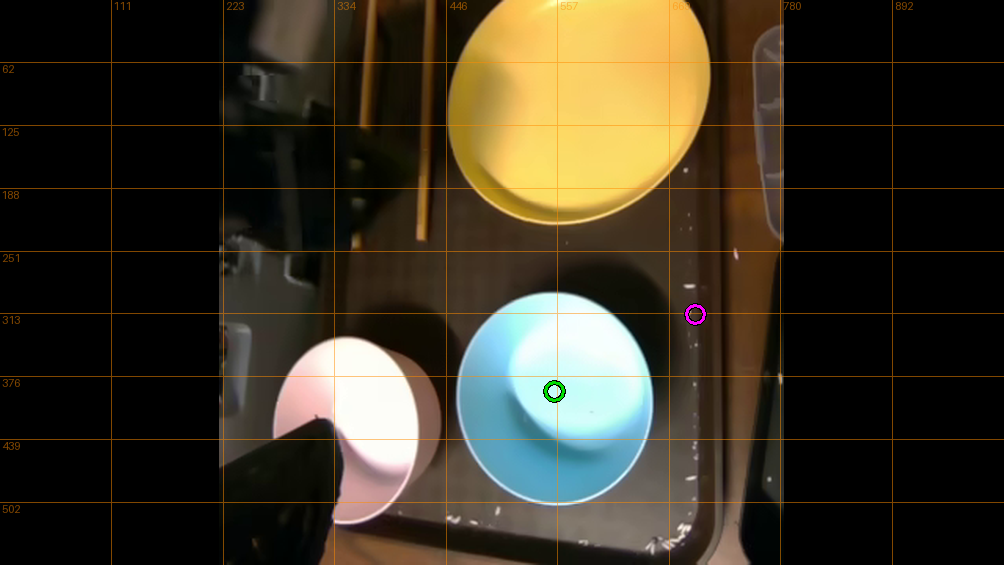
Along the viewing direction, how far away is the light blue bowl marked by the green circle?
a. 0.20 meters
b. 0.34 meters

b

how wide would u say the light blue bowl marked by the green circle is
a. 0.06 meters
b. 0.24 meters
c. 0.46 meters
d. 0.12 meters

d

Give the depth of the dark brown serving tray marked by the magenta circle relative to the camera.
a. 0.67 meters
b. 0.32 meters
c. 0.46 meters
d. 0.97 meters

b

